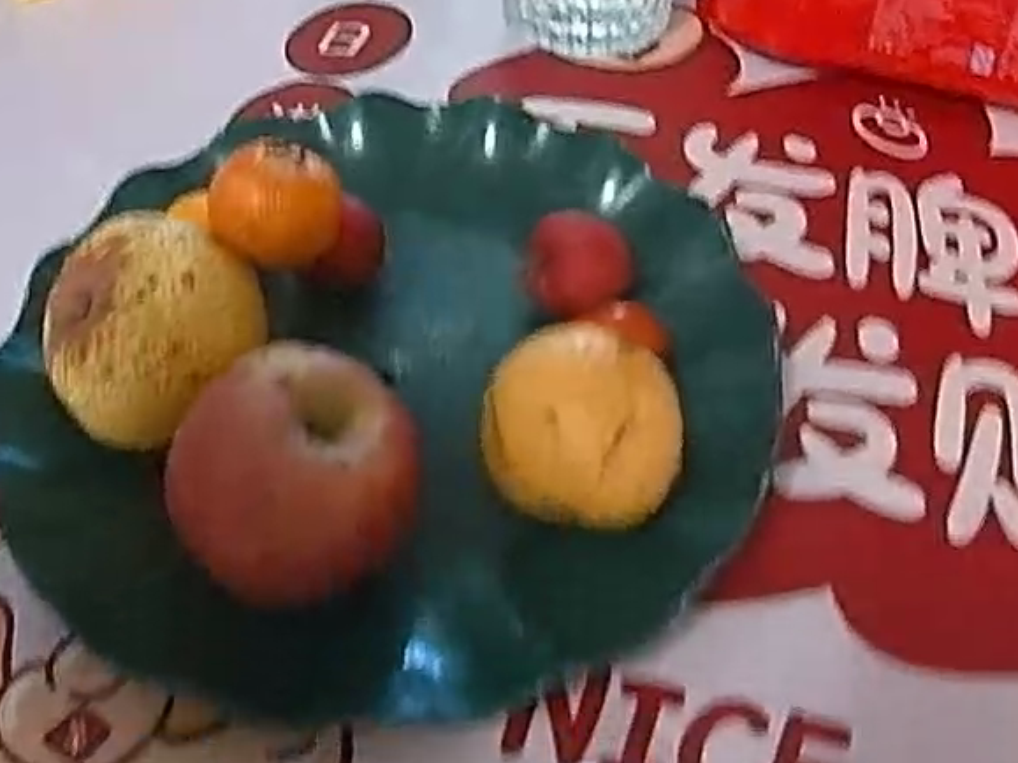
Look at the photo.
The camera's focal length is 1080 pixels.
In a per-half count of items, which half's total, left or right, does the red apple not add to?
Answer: right
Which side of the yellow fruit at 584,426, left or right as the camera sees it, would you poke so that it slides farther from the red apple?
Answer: left
